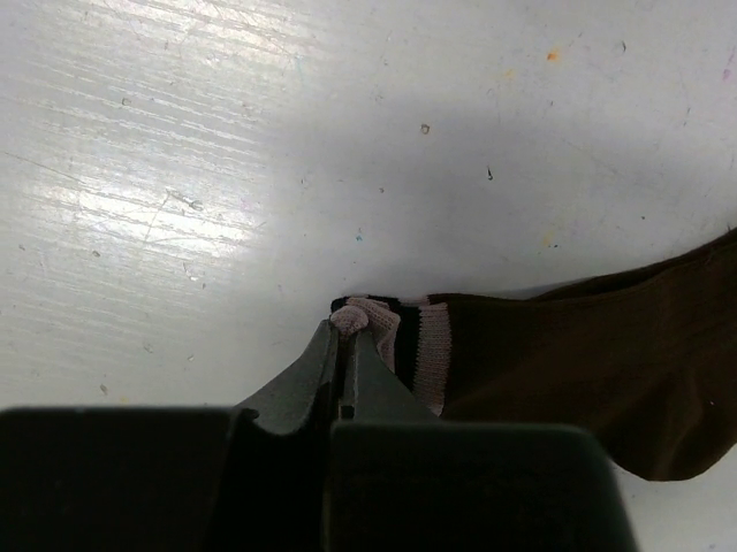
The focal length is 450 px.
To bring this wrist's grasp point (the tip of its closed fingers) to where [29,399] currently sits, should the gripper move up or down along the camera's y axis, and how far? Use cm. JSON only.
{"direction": "down", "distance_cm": 2.6}

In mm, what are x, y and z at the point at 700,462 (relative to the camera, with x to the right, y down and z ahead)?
(141, 78, 188)

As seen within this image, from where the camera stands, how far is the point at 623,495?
201mm

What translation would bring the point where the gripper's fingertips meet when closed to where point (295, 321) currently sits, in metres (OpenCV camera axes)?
(-0.019, -0.003, 0.008)

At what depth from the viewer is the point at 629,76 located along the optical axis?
0.139 metres

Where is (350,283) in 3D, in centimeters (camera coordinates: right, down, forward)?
(-0.6, 0.2, 15.5)

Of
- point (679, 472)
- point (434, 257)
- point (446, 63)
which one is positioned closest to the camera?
point (446, 63)

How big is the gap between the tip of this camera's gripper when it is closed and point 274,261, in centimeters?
3.4

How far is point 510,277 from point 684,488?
0.141m

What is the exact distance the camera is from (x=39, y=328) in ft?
0.494

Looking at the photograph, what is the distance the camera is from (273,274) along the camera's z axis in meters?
0.151

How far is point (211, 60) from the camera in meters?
0.127

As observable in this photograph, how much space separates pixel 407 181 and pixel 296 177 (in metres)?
0.035

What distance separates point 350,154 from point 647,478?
0.598ft

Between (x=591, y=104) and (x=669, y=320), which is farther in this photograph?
(x=669, y=320)

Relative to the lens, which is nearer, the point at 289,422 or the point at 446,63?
the point at 289,422

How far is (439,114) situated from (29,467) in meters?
0.132

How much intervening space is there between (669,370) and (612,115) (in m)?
0.103

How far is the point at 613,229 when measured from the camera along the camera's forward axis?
15.6cm

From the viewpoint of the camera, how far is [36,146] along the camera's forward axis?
0.430 feet

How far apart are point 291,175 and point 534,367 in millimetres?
112

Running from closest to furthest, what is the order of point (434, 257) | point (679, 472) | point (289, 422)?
point (289, 422) < point (434, 257) < point (679, 472)

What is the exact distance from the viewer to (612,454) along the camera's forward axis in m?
0.187

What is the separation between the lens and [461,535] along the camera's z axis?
29 millimetres

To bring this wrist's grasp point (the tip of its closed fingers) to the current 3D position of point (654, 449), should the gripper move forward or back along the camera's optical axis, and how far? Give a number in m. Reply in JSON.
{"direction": "forward", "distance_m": 0.034}

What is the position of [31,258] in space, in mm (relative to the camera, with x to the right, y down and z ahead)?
(-107, -7, 142)

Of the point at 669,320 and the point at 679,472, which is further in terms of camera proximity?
the point at 679,472
